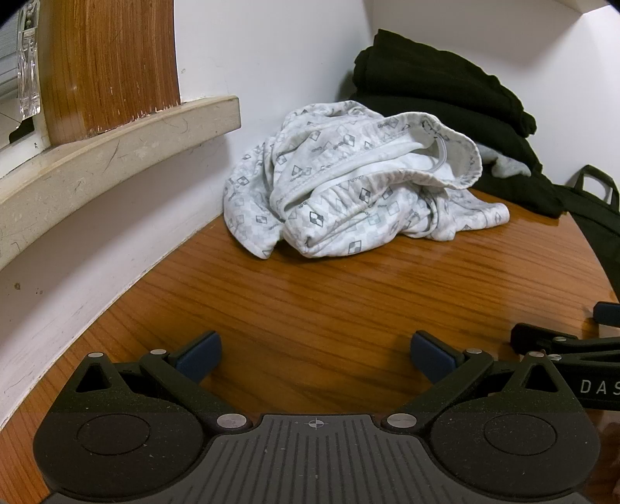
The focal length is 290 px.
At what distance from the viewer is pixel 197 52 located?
17.4cm

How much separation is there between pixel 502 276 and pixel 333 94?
0.379 meters

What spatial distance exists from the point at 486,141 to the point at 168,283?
16.92 inches

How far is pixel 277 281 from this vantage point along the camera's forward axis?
0.190 metres

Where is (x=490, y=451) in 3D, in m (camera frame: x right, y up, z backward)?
(0.035, -0.038, -0.041)

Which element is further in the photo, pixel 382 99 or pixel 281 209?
pixel 382 99

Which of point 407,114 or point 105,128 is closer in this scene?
point 105,128

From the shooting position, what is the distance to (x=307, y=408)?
0.121 m

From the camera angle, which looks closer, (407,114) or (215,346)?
(215,346)

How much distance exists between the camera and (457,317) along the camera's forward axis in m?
0.163

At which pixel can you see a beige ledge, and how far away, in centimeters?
(116,147), 11.9 centimeters

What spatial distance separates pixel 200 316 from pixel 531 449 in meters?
0.171

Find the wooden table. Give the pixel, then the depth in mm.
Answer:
[329, 302], 175 mm

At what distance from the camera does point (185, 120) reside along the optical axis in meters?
0.156

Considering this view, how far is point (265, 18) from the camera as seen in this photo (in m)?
0.222

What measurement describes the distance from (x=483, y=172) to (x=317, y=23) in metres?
0.314

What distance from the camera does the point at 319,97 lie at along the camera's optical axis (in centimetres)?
37.9

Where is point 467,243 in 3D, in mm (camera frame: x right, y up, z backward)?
(131, 17, -229)

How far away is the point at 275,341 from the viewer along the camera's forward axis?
0.500ft
